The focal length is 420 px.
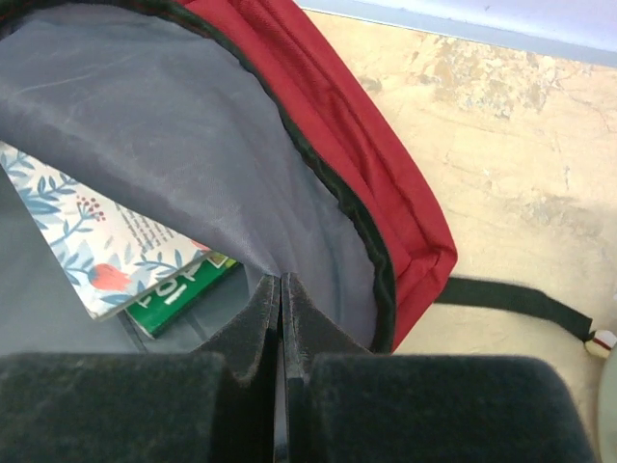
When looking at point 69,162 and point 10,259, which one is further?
point 10,259

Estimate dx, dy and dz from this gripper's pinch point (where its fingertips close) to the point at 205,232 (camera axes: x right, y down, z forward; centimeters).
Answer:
(-4.0, -1.7, 5.2)

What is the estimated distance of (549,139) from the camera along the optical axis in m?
0.432

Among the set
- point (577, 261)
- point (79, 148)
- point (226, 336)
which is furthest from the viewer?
point (577, 261)

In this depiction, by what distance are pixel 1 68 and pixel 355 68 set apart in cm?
29.3

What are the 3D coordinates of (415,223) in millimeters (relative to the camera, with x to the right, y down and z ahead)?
(79, -6, 317)

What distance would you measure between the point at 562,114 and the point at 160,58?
0.403 metres

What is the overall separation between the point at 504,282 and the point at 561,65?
0.254 m

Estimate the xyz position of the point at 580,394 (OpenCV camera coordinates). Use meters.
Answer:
(0.236, 0.142, 0.372)

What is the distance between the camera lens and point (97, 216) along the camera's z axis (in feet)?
0.824

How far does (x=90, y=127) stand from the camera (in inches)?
7.66

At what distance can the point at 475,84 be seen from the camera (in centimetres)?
42.7

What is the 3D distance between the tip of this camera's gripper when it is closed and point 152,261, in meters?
0.133

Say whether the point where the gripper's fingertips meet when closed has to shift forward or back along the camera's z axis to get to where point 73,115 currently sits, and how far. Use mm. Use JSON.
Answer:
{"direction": "forward", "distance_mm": 44}

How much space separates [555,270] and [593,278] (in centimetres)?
4.1

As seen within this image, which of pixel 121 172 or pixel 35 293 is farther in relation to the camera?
pixel 35 293

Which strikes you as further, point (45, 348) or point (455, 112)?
point (455, 112)

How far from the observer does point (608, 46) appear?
503 mm

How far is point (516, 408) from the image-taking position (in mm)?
32

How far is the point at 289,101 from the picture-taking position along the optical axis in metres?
0.293

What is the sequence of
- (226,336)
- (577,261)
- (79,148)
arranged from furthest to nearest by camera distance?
(577,261), (79,148), (226,336)

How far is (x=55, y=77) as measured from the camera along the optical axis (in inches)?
7.85

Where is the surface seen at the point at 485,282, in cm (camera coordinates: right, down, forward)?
(15.4, 4.5, 37.5)

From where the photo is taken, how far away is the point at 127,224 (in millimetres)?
254

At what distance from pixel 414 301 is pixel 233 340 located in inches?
9.32

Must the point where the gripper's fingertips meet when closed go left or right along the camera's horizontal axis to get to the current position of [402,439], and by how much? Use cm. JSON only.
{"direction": "right", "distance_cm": 1.7}

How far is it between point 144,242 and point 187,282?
0.123ft
